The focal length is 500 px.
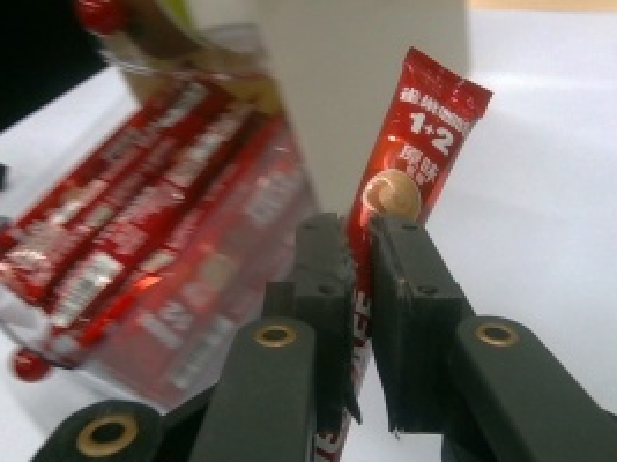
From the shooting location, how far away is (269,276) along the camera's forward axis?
0.222 m

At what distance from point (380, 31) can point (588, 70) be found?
171mm

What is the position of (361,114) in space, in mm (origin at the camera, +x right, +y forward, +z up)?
(25, 234, 55)

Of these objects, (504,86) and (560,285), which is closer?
(560,285)

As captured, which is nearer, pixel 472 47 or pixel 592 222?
pixel 592 222

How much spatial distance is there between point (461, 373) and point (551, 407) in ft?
0.046

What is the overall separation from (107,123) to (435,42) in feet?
1.027

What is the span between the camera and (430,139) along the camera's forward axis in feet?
0.400

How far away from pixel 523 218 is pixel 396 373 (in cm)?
18.9

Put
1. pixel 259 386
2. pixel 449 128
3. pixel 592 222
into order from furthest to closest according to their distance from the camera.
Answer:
pixel 592 222 → pixel 449 128 → pixel 259 386

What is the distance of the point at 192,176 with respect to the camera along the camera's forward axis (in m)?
0.229

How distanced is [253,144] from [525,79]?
0.676ft

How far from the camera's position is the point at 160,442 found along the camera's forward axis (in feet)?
0.185

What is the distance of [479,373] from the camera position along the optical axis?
63 mm

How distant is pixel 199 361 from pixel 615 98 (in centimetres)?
27.1

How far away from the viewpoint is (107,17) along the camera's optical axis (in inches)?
7.35

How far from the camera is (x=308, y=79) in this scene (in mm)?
198

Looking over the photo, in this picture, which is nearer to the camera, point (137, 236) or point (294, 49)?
point (294, 49)

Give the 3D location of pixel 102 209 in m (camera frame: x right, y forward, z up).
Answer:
(-0.100, 0.244, 0.011)

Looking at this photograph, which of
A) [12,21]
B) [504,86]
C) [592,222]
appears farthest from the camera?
[12,21]

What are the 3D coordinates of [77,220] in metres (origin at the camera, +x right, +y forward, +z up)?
(-0.111, 0.241, 0.005)

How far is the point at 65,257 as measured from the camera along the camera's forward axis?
23.4 centimetres

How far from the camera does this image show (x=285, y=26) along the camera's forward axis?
18.2 centimetres
